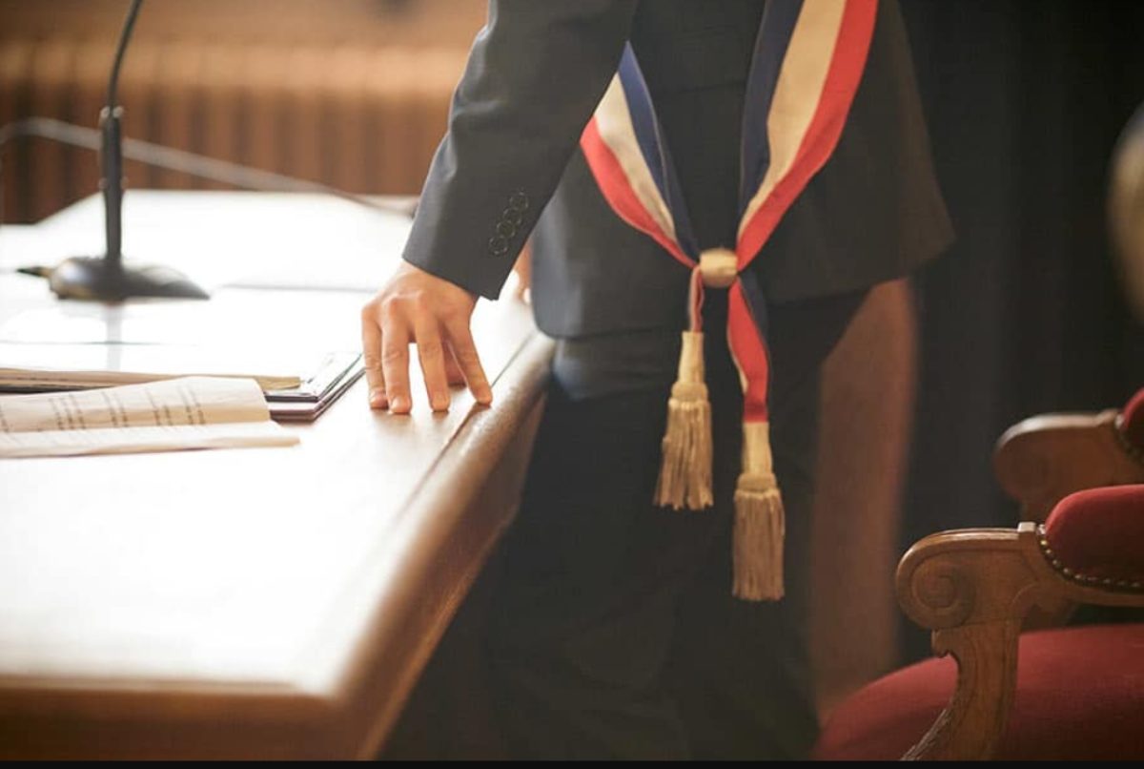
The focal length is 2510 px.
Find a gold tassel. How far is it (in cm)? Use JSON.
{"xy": [687, 434], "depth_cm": 227.9}
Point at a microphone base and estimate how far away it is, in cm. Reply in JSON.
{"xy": [118, 280], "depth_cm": 240.9}
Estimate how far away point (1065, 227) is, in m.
3.074
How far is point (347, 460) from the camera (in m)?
1.884
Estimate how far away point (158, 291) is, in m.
2.421
